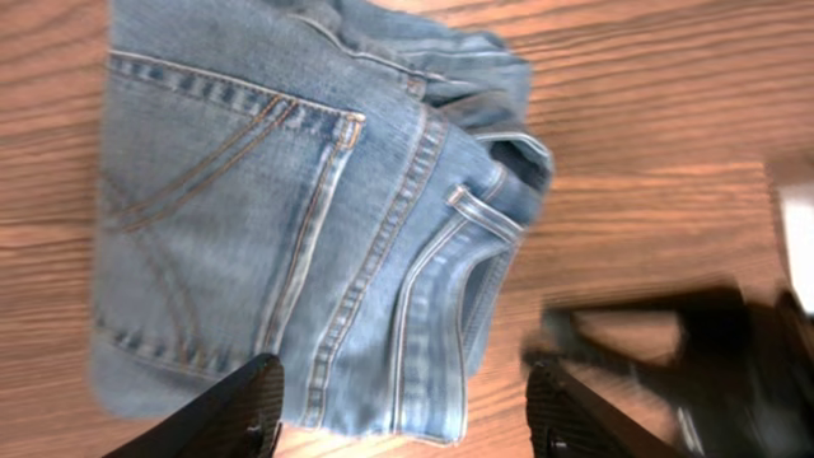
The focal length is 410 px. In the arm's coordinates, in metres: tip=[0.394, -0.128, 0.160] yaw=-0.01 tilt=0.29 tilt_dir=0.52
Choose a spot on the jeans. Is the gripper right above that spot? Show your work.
Jeans: at (326, 166)
Where the gripper would land: (339, 209)
Error right in the image ≈ -0.006 m
Error up in the image ≈ 0.025 m
Image right, in the arm's axes = (cos(yaw), sin(yaw)) = (cos(-0.01), sin(-0.01)) = (1.000, -0.010)
Image up, in the arm's axes = (-sin(yaw), cos(yaw)) = (0.010, 1.000)
Move = error right * image right + error up * image up = -0.006 * (1.000, -0.010) + 0.025 * (0.010, 1.000) = (-0.006, 0.025) m
Goal = tip + move = (0.394, -0.128) + (-0.006, 0.025) = (0.388, -0.103) m
Distance to move = sqrt((-0.006)^2 + 0.025^2) = 0.026 m
Lined up (within 0.02 m)? 0.026 >= 0.02, so no
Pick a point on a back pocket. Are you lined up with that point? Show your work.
Back pocket: at (227, 152)
Where the gripper would land: (339, 209)
Error right in the image ≈ -0.057 m
Error up in the image ≈ 0.032 m
Image right, in the arm's axes = (cos(yaw), sin(yaw)) = (cos(-0.01), sin(-0.01)) = (1.000, -0.010)
Image up, in the arm's axes = (-sin(yaw), cos(yaw)) = (0.010, 1.000)
Move = error right * image right + error up * image up = -0.057 * (1.000, -0.010) + 0.032 * (0.010, 1.000) = (-0.057, 0.033) m
Goal = tip + move = (0.394, -0.128) + (-0.057, 0.033) = (0.337, -0.095) m
Distance to move = sqrt((-0.057)^2 + 0.033^2) = 0.066 m
Lined up (within 0.02 m)? 0.066 >= 0.02, so no
